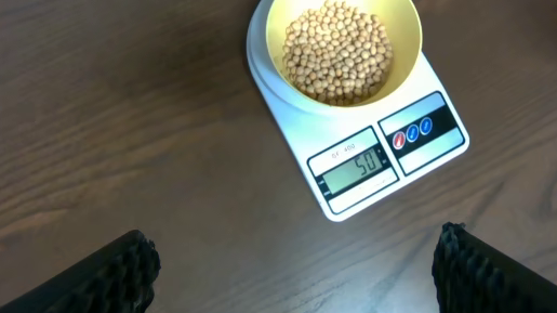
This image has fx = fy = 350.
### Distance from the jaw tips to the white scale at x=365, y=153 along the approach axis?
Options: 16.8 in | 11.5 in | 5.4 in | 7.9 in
7.9 in

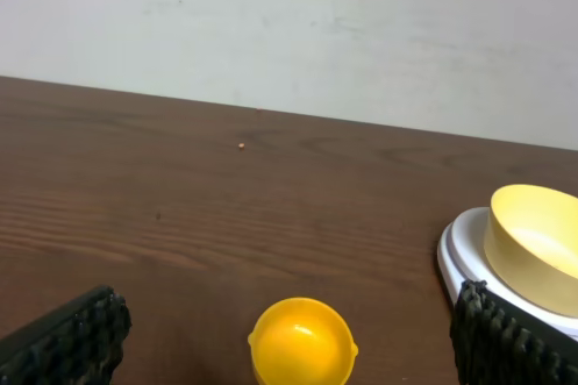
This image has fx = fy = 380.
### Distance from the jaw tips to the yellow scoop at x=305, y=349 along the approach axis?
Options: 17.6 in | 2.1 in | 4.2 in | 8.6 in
4.2 in

